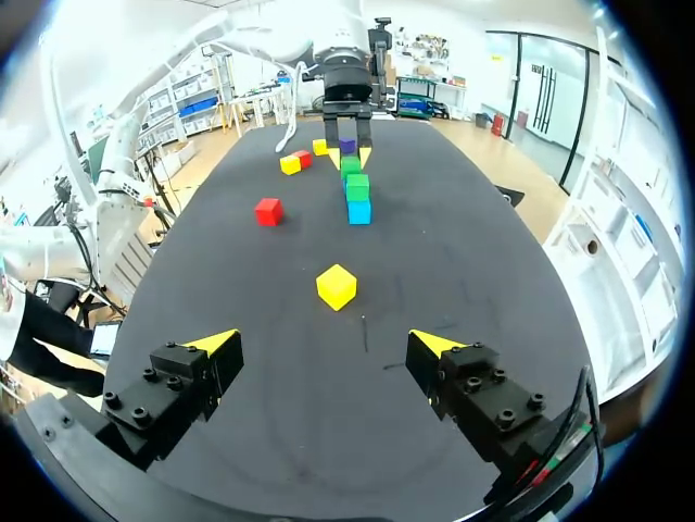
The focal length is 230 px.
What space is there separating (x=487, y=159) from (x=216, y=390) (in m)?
3.21

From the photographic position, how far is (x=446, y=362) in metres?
0.07

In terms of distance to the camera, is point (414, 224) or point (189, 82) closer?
point (414, 224)

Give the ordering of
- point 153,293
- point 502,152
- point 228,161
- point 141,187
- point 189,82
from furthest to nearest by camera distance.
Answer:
point 189,82
point 502,152
point 141,187
point 228,161
point 153,293

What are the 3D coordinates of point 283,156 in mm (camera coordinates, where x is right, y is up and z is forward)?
(-123, 242, 525)

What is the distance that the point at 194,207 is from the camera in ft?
1.32

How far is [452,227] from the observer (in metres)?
0.32

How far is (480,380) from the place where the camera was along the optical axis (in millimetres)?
56

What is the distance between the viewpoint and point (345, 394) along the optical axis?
0.585 ft

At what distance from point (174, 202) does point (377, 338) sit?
95.26 inches

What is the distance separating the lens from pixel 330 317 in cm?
23.4

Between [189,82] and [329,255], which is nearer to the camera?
[329,255]

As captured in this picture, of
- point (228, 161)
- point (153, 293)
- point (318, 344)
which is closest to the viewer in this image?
point (318, 344)

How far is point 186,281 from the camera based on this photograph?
0.27 meters

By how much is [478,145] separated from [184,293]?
3.66 metres

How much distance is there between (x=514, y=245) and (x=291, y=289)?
0.34 metres

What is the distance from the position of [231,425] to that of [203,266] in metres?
0.22

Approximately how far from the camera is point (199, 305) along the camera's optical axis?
0.816 ft

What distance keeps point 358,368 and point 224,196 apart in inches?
15.69

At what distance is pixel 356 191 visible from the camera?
0.30 meters

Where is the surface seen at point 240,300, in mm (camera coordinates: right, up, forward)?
(-110, -56, 252)

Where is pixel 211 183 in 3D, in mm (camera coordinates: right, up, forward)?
(-286, 165, 467)

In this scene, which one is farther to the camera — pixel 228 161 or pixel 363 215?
pixel 228 161
